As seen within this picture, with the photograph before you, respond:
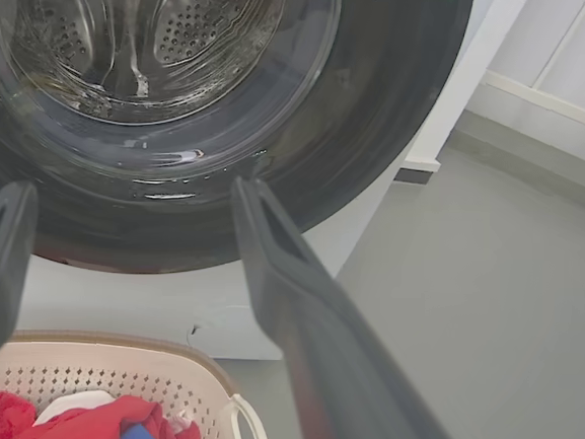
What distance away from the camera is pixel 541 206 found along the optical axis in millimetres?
1667

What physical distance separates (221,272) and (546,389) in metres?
0.675

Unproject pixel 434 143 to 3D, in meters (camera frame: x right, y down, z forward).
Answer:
(0.358, -0.203, 1.414)

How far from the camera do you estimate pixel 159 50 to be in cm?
44.3

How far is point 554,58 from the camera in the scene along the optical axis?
182.6 cm

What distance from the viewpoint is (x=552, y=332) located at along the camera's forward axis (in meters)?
1.147

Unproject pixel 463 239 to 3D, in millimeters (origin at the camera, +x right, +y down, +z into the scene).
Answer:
(392, 41, 1333)

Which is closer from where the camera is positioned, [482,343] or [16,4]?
[16,4]

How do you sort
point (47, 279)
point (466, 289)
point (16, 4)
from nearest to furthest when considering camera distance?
point (16, 4) < point (47, 279) < point (466, 289)

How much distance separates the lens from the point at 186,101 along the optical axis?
0.486 m

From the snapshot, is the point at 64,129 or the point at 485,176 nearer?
the point at 64,129

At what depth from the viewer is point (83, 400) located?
53.3cm

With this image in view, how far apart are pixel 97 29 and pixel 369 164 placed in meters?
0.277

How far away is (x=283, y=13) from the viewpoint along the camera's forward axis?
43.7cm

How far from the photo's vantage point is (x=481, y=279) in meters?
1.215

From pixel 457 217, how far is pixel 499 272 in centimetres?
19.9

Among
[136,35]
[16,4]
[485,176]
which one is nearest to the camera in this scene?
[16,4]

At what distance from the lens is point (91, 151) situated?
0.451 m

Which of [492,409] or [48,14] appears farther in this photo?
[492,409]

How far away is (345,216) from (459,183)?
3.534 feet

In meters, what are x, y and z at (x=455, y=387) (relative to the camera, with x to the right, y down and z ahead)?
(0.249, 0.264, 0.915)

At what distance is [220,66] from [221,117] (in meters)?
0.051

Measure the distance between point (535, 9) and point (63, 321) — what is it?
5.923 feet
